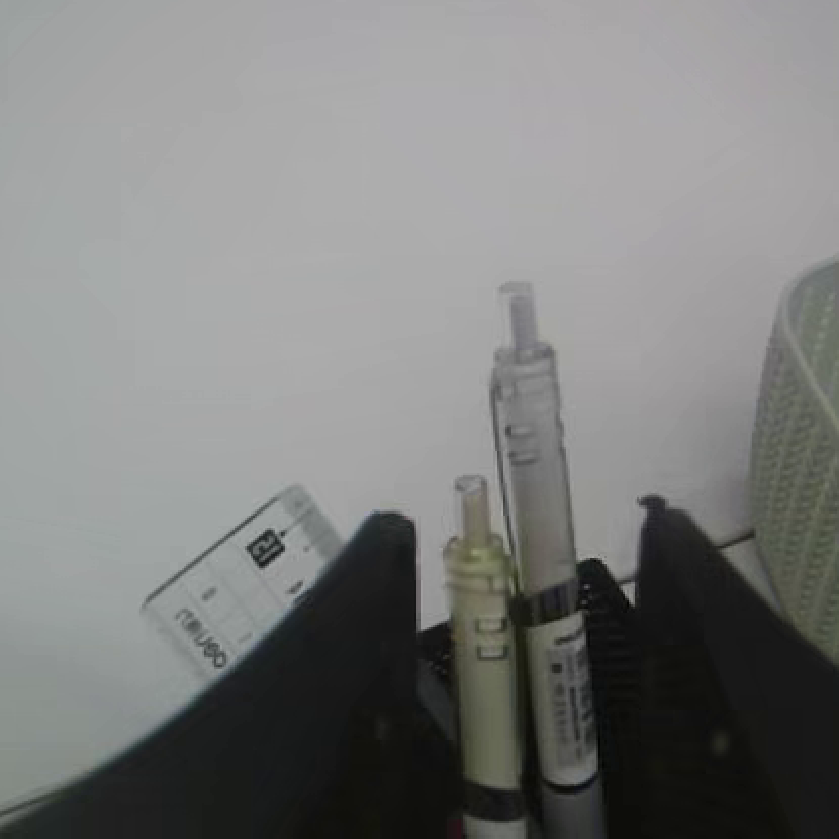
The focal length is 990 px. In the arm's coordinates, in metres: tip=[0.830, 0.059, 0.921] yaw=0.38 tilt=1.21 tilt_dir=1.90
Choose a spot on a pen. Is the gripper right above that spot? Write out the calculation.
Pen: at (561, 789)
Going straight down, the gripper lands at: (475, 813)
Error right in the image ≈ 0.014 m
Error up in the image ≈ 0.005 m
Image right, in the arm's axes = (cos(yaw), sin(yaw)) = (cos(0.38), sin(0.38)) = (0.929, 0.371)
Image up, in the arm's axes = (-sin(yaw), cos(yaw)) = (-0.371, 0.929)
Move = error right × image right + error up × image up = 0.014 × (0.929, 0.371) + 0.005 × (-0.371, 0.929) = (0.011, 0.010) m
Target = tip + move = (0.830, 0.059) + (0.011, 0.010) = (0.841, 0.069) m
Distance to move = √(0.011² + 0.010²) = 0.015 m
Lined up (within 0.02 m)? 0.015 < 0.02, so yes
